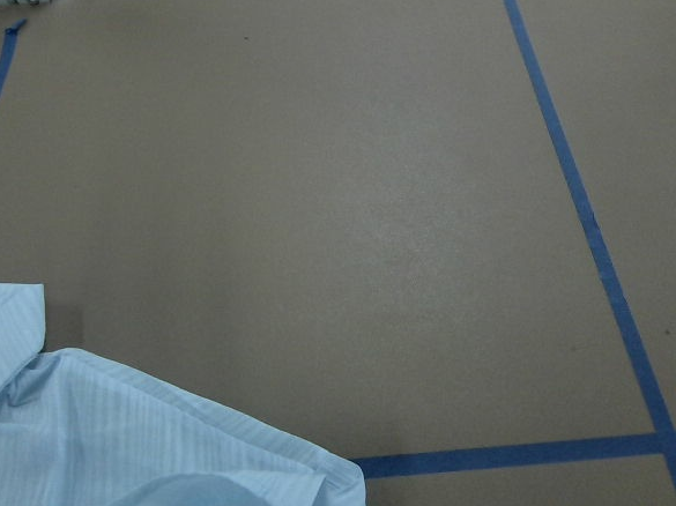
**Question:** What's the z-distance of point [592, 358] from the camera?
**Answer:** I'd estimate 29.1 cm.

**Question:** What's the z-distance of point [316, 471] from the camera?
**Answer:** I'd estimate 25.4 cm.

**Question:** What's the z-distance of point [450, 268] from the camera?
**Answer:** I'd estimate 31.8 cm.

**Question:** What's the z-distance of point [552, 445] from the camera?
**Answer:** I'd estimate 26.8 cm.

**Question:** What's the z-distance of point [81, 187] from the camera?
**Answer:** I'd estimate 34.6 cm.

**Question:** What's the z-distance of point [86, 220] from the camera?
**Answer:** I'd estimate 33.3 cm.

**Question:** Quick one: depth of point [6, 473]?
**Answer:** It's 25.5 cm away.

